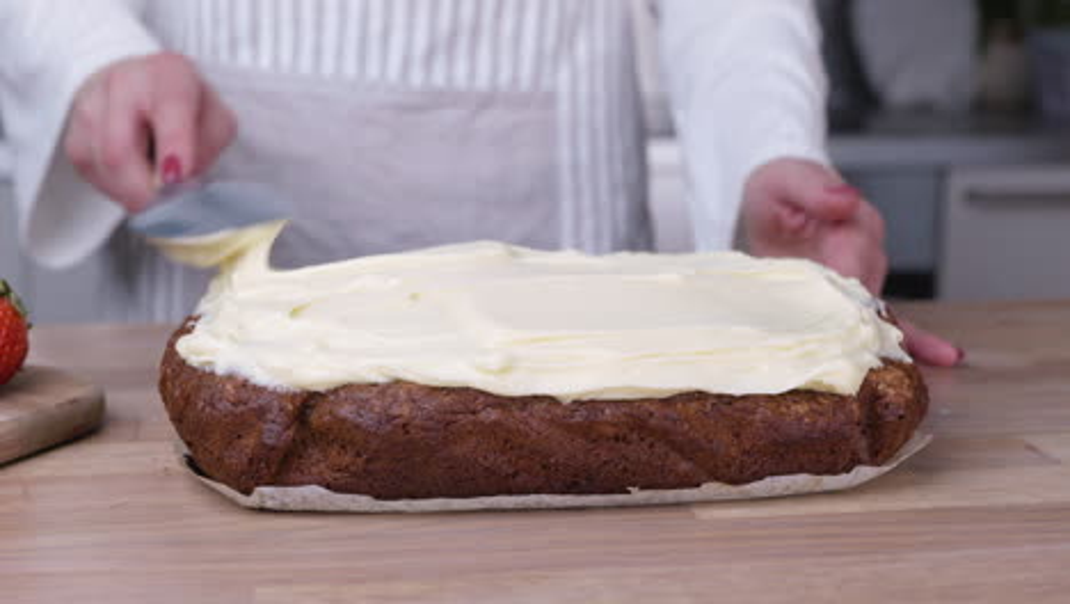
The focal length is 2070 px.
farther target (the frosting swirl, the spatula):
the spatula
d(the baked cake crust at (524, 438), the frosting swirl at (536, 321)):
5.5 centimetres
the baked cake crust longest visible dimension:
28.2 centimetres
